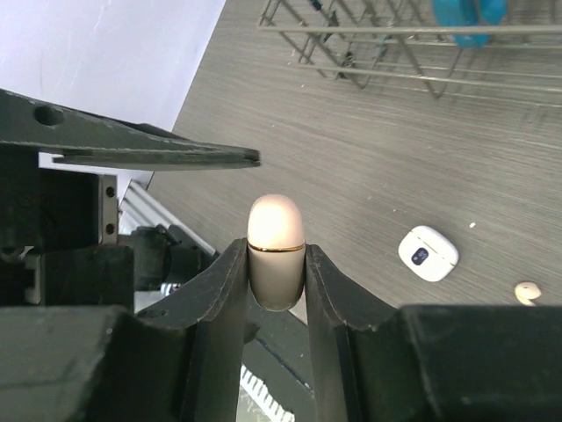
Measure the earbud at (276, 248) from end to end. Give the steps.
True span ~ 4.6 cm
Edge pixels: (276, 194), (276, 310)
Apparent span = 310 - 194 = 116 px
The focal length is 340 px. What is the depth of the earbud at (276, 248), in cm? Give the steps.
Depth = focal length * true span / apparent span = 340 * 4.6 / 116 = 13.5 cm
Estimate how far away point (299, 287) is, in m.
0.14
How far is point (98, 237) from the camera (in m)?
0.18
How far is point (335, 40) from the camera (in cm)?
48.5
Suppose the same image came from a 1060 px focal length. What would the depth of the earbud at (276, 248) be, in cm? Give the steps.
Depth = focal length * true span / apparent span = 1060 * 4.6 / 116 = 42.0 cm
